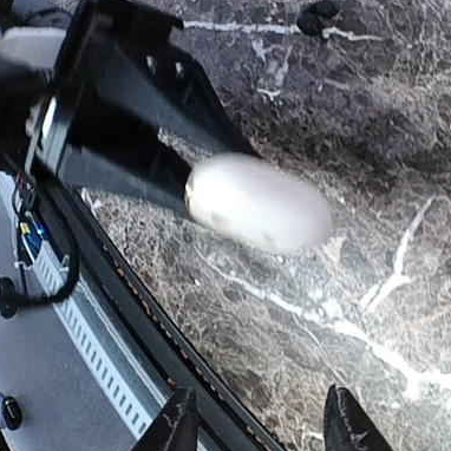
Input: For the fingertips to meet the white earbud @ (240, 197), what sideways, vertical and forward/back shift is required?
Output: Left by 0.7 cm; up by 3.0 cm; forward by 6.2 cm.
